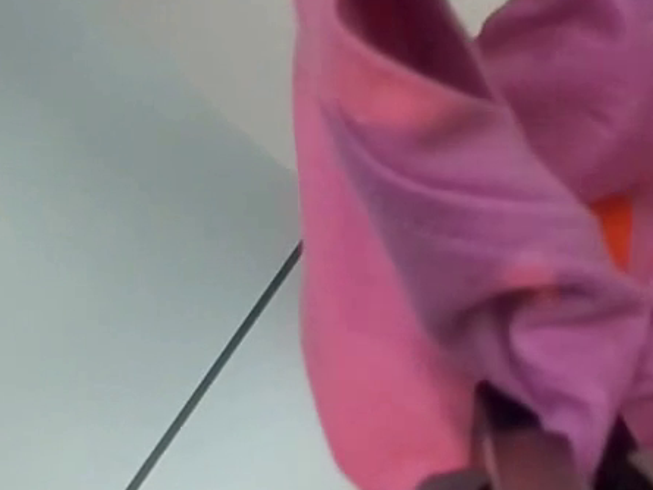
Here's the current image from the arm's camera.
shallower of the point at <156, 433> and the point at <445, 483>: the point at <445, 483>
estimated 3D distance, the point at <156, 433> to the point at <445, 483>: 1.19 m
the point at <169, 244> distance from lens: 1.39 m
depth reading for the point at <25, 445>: 1.22 m
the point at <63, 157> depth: 1.39 m
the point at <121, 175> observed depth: 1.41 m
